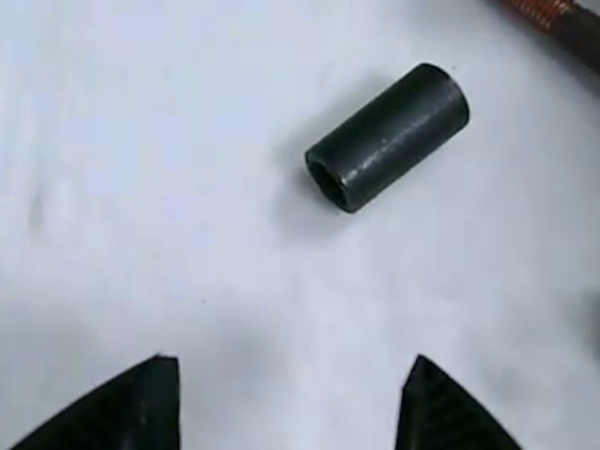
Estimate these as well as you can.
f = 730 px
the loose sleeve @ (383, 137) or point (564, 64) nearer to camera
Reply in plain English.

Comparing the loose sleeve @ (383, 137) with point (564, 64), the nearer to the camera is the loose sleeve @ (383, 137).

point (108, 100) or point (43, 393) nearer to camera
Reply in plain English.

Comparing point (108, 100) with point (43, 393), the nearer to the camera is point (43, 393).

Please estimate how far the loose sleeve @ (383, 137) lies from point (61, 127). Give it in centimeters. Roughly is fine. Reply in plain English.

In the real scene, the loose sleeve @ (383, 137) and point (61, 127) are separated by 8 cm, point to point.

